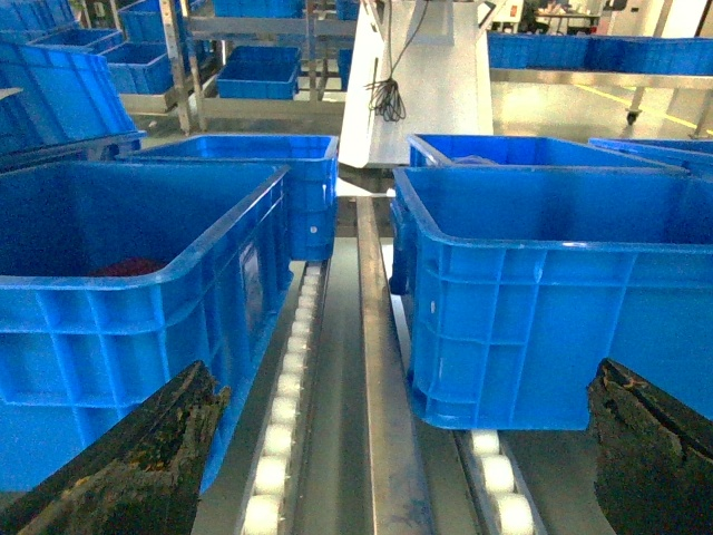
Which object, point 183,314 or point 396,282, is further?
point 396,282

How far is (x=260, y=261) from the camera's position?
456 mm

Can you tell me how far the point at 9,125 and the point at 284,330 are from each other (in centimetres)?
51.4

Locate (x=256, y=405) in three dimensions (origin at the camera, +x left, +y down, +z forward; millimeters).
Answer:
(103, 119, 419)

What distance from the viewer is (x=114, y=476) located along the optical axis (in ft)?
0.224

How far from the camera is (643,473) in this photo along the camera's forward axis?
82mm

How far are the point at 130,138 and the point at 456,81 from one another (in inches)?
33.72

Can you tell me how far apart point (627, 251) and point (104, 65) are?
1.025 m

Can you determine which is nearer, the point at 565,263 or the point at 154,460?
the point at 154,460

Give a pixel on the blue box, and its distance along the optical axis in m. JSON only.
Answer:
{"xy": [123, 302], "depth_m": 0.230}

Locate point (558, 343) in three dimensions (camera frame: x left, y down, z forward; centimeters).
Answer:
(-13.9, 4.8, 32.4)

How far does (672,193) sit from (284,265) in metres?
0.543

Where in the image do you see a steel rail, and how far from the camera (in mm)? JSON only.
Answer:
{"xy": [380, 369], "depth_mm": 400}

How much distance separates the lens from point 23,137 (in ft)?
2.201

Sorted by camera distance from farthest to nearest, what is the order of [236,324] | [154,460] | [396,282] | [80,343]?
[396,282]
[236,324]
[80,343]
[154,460]

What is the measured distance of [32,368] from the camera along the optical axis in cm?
24.5

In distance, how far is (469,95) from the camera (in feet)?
4.202

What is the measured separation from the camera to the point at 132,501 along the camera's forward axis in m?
0.068

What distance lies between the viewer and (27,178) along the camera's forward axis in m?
0.547
